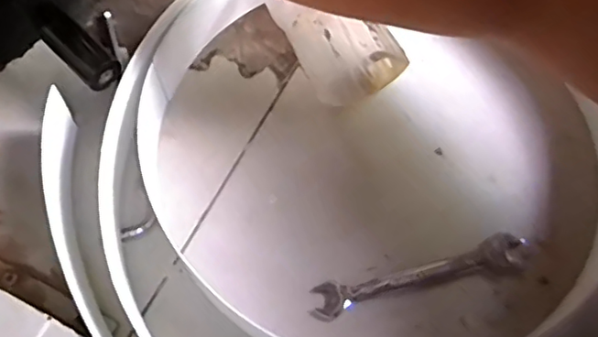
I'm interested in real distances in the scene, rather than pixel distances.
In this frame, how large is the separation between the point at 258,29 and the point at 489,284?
0.243 meters

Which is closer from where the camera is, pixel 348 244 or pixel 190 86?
pixel 348 244

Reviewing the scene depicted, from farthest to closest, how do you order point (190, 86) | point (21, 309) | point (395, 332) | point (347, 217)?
point (190, 86), point (347, 217), point (395, 332), point (21, 309)

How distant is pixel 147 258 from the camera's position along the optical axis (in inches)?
14.11

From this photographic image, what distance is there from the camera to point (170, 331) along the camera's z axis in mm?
342

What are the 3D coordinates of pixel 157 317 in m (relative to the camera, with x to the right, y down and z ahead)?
(-0.084, 0.088, 0.344)

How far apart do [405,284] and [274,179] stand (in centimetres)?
10.8

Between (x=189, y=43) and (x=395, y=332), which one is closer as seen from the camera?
(x=395, y=332)

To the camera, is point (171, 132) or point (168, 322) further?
point (171, 132)

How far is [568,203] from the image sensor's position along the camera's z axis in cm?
37.2

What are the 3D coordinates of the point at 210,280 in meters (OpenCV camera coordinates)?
(-0.053, 0.068, 0.350)

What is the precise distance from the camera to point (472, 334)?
1.115ft

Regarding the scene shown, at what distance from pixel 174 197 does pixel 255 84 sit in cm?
10.1

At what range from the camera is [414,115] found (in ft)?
1.333

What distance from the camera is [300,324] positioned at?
339mm

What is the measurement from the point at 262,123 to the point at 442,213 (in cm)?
13.5

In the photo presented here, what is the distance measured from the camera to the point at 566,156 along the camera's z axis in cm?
38.7

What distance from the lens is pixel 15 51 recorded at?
425 millimetres

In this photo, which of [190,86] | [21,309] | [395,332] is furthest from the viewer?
[190,86]

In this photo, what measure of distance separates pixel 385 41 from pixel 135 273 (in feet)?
0.698

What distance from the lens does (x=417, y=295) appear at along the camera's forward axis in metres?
0.348

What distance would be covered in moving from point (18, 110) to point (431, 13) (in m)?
0.284

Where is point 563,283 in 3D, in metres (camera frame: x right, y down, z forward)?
(0.160, 0.070, 0.350)
